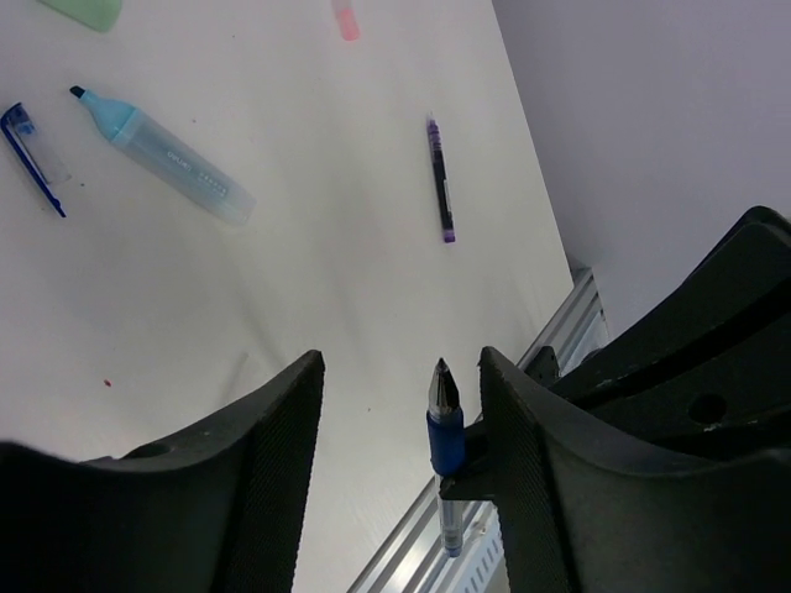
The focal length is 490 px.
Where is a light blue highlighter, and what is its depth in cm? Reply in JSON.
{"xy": [167, 142], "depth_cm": 25.5}
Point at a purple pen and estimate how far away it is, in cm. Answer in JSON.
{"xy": [439, 179], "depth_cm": 45.2}
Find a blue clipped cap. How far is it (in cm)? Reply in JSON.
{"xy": [31, 155], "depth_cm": 21.7}
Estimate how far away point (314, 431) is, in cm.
14.0
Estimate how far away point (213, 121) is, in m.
0.287
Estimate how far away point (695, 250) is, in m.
0.637
